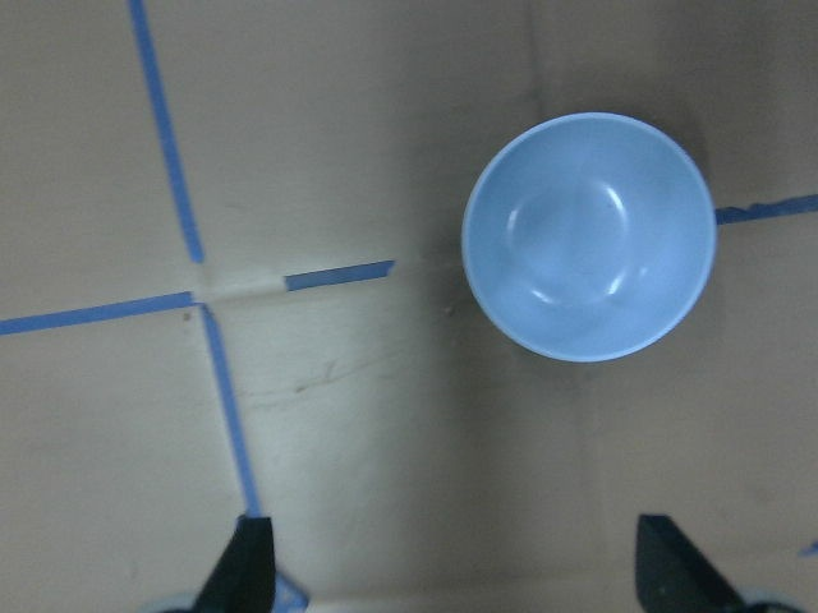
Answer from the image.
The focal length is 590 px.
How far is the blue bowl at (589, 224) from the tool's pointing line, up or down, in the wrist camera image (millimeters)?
Nudge it 85 mm up.

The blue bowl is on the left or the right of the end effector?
Right!

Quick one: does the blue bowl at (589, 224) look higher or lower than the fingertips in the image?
In the image, the blue bowl at (589, 224) appears higher than the fingertips.

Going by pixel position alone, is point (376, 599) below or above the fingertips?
Point (376, 599) appears below the fingertips in the photo.

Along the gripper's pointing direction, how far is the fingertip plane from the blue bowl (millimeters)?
About 179 mm, forward only.

